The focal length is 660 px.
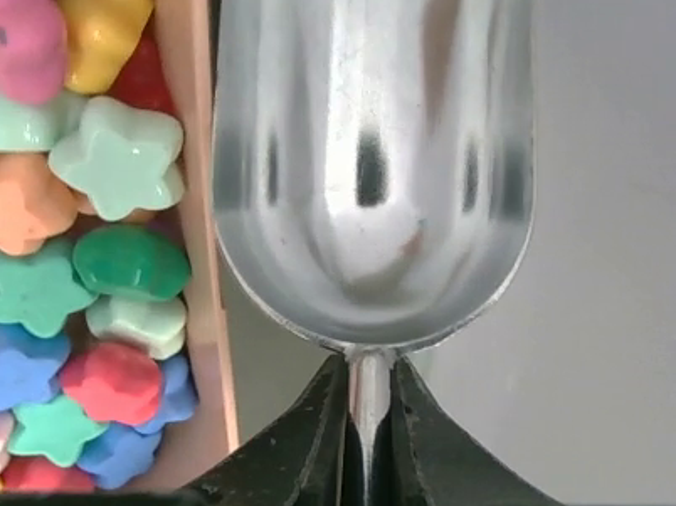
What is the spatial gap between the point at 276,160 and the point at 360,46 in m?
0.024

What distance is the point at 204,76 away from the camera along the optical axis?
0.132 m

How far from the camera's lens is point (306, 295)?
0.115 m

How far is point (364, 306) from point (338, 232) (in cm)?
1.3

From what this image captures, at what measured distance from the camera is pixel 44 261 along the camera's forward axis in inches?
5.79

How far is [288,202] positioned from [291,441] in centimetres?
4.2

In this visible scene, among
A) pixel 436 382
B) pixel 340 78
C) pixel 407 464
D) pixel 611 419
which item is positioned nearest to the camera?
pixel 407 464

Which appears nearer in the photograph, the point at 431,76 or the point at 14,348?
the point at 431,76

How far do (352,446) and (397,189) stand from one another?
4.4 cm

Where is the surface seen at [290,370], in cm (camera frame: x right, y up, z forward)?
(-1.5, -3.9, 21.7)

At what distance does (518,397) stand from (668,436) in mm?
69

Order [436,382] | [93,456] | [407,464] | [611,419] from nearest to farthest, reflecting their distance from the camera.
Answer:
1. [407,464]
2. [93,456]
3. [611,419]
4. [436,382]

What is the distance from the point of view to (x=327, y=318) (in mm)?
114

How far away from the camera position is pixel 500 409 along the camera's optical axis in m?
0.278

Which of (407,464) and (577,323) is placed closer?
(407,464)

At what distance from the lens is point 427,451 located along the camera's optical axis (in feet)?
0.284

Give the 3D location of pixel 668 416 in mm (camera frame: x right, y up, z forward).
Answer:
(108, -53, 206)

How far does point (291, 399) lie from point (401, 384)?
114 mm

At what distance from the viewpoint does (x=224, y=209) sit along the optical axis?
119mm

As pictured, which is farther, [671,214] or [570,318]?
[570,318]

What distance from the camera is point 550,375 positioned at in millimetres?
249

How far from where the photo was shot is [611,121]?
0.206m

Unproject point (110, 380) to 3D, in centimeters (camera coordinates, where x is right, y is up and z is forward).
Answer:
(-5.5, -3.1, 16.2)
